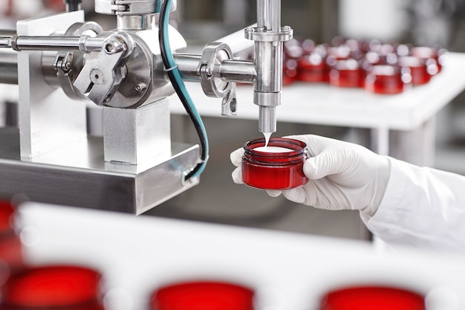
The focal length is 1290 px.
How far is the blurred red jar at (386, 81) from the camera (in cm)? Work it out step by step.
Opposite edges: (364, 83), (403, 83)
Real size ≈ 8.5 cm
Size in pixels = 403 - 364 = 39 px
Distance = focal length × real size / size in pixels = 1290 × 8.5 / 39 = 281.2 cm
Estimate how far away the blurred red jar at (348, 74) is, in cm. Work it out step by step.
Opposite edges: (328, 74), (364, 74)
Real size ≈ 8.2 cm
Size in pixels = 364 - 328 = 36 px
Distance = focal length × real size / size in pixels = 1290 × 8.2 / 36 = 293.8 cm
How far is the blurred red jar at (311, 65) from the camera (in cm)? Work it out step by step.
Opposite edges: (311, 52), (311, 82)
Real size ≈ 7.1 cm
Size in pixels = 82 - 52 = 30 px
Distance = focal length × real size / size in pixels = 1290 × 7.1 / 30 = 305.3 cm
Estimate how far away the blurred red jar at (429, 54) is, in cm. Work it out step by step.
Opposite edges: (410, 49), (442, 54)
Real size ≈ 8.0 cm
Size in pixels = √((442 - 410)² + (54 - 49)²) = 32 px
Distance = focal length × real size / size in pixels = 1290 × 8.0 / 32 = 322.5 cm
